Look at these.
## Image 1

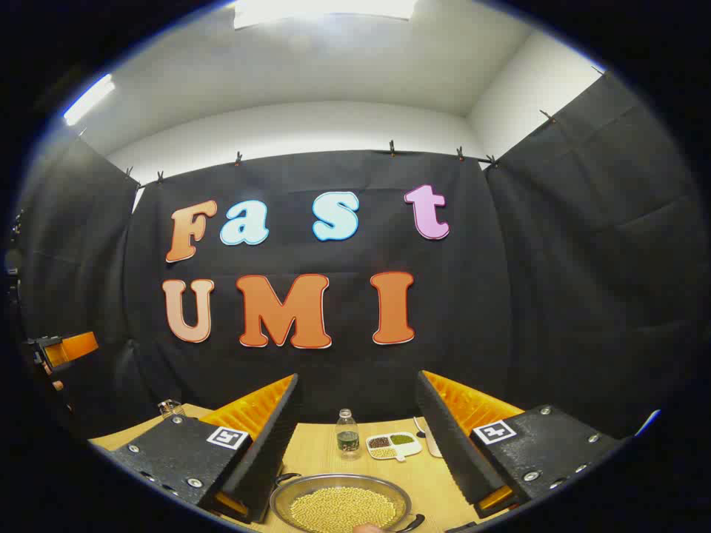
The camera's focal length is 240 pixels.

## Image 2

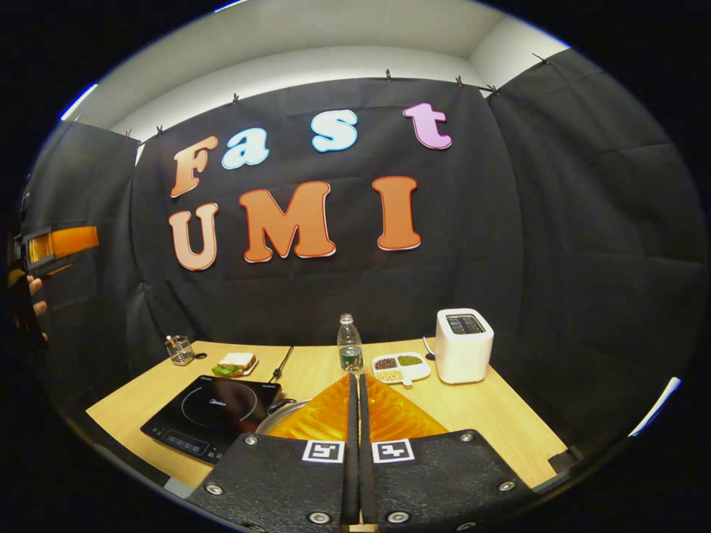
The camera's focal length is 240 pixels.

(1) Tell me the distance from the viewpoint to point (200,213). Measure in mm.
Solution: 777 millimeters
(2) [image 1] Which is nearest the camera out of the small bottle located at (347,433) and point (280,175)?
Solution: the small bottle located at (347,433)
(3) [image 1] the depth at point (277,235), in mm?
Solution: 881 millimeters
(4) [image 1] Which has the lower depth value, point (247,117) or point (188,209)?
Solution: point (188,209)
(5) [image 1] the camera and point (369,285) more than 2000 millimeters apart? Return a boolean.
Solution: false
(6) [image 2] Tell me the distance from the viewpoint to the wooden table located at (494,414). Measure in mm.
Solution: 334 millimeters
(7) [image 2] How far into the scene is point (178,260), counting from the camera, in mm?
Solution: 803 millimeters
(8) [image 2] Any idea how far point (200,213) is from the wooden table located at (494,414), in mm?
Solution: 1173 millimeters
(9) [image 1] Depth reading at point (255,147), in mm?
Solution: 1427 millimeters
